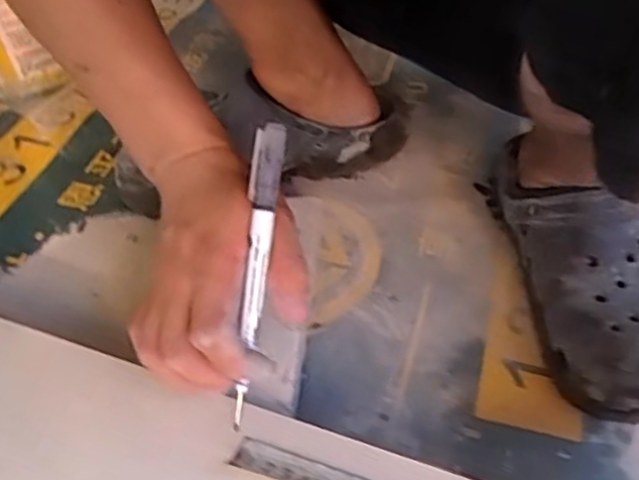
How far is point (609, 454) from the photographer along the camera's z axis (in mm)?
393

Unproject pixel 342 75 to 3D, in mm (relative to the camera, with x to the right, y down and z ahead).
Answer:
(19, -140, 546)

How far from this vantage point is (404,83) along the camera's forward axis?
674 mm

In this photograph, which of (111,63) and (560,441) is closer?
(111,63)

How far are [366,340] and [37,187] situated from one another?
13.77 inches

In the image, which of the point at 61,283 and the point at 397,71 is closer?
the point at 61,283

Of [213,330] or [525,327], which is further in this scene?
[525,327]

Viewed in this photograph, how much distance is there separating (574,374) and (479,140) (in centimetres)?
25.9

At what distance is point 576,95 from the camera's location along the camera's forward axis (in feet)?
0.643

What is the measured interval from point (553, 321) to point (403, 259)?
5.12 inches

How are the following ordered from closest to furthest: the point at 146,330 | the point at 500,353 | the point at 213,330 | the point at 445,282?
the point at 213,330
the point at 146,330
the point at 500,353
the point at 445,282

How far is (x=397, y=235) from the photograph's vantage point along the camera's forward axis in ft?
1.745

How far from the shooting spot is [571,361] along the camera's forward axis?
41.1 cm

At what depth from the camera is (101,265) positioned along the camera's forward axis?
0.518 meters

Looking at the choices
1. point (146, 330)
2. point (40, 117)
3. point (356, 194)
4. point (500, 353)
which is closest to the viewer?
point (146, 330)

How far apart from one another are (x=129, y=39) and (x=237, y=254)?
138 millimetres

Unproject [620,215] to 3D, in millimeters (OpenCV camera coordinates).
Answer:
(202, -17, 430)

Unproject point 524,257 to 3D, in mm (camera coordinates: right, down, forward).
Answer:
(153, 13, 479)

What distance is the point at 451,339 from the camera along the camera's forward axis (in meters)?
0.458

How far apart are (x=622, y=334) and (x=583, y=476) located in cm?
8.9

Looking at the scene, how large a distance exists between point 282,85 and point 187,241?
0.755 feet

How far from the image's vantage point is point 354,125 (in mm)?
565

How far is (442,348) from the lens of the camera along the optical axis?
453 millimetres
